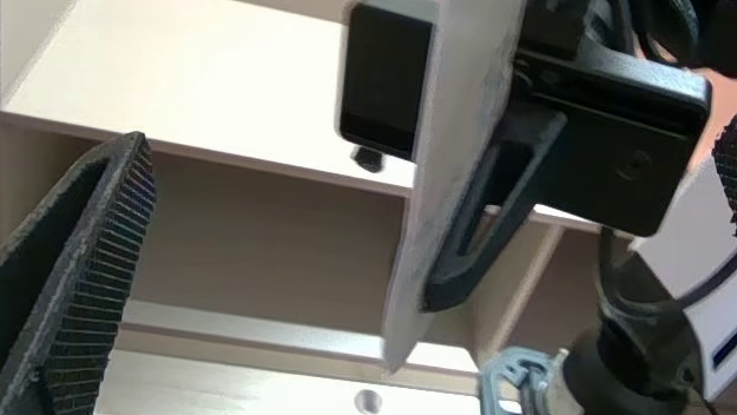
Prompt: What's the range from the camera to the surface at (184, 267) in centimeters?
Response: 130.1

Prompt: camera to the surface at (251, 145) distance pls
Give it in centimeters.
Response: 105.5

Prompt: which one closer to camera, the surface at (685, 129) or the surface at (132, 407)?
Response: surface at (685, 129)

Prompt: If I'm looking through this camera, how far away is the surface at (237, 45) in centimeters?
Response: 124.9

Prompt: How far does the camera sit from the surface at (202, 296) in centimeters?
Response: 127.2

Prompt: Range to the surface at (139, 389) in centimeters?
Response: 115.7

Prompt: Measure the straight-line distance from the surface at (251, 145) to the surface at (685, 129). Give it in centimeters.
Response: 86.6

